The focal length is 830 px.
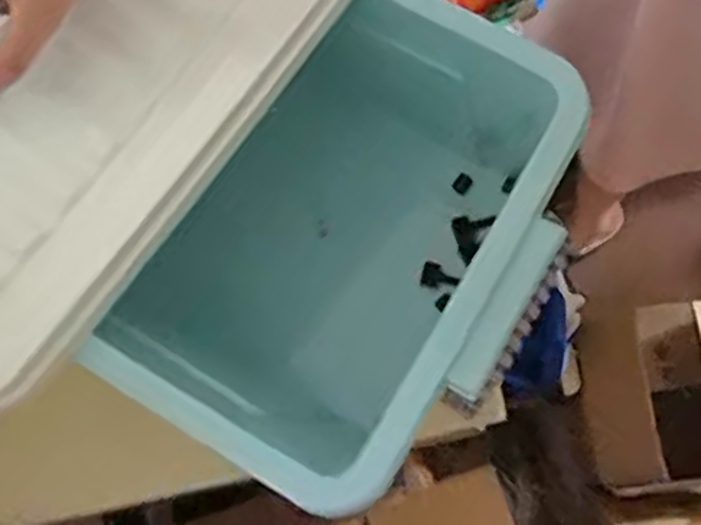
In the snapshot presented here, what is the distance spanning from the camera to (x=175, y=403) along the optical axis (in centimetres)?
52.0

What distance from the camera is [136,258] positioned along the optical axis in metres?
0.510

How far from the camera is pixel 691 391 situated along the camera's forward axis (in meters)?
1.011

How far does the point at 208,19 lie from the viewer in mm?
519

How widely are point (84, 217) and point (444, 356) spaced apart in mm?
229

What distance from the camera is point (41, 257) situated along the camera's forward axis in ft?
1.702

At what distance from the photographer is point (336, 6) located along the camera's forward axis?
0.523 meters

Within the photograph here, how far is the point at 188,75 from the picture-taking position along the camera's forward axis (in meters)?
0.521

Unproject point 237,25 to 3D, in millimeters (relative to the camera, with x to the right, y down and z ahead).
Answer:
(-68, -149, 515)

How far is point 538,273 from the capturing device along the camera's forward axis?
0.485 metres

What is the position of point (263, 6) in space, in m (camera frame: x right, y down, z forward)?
(-0.052, -0.161, 0.514)

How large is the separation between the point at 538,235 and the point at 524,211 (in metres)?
0.017

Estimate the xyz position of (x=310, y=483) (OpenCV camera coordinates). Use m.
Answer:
(-0.018, 0.121, 0.485)

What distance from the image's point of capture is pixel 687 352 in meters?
1.028
